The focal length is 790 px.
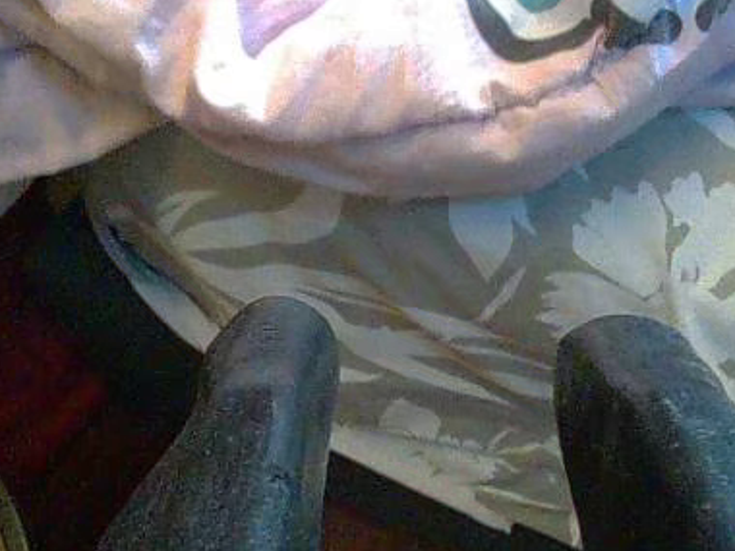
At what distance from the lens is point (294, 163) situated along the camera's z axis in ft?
0.808

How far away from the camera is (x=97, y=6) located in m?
0.234

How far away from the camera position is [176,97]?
234 millimetres

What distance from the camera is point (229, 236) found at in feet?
1.101

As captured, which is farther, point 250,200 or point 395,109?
point 250,200

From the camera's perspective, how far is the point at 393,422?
401 mm

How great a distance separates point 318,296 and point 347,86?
133mm

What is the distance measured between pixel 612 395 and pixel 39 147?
0.860ft

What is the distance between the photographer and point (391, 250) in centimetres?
30.2

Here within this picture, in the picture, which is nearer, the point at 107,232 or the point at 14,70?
the point at 14,70

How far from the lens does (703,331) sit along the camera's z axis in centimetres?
26.6

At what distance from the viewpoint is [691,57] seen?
0.725 feet

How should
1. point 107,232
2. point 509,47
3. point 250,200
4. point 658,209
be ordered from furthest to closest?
point 107,232 → point 250,200 → point 658,209 → point 509,47

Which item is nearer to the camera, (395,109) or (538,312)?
(395,109)

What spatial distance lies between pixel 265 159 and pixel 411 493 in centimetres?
30.2

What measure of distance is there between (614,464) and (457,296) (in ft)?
0.747

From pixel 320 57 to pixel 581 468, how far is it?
0.169 m

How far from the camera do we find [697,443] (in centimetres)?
6.6

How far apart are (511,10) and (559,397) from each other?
15.6 centimetres

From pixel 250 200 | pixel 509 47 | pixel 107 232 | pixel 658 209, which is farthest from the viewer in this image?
pixel 107 232

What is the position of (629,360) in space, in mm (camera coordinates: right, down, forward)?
(28, 9, 82)

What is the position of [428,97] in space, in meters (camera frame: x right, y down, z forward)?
(0.017, -0.050, 0.225)

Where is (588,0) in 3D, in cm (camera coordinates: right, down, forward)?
(6.1, -7.5, 21.6)
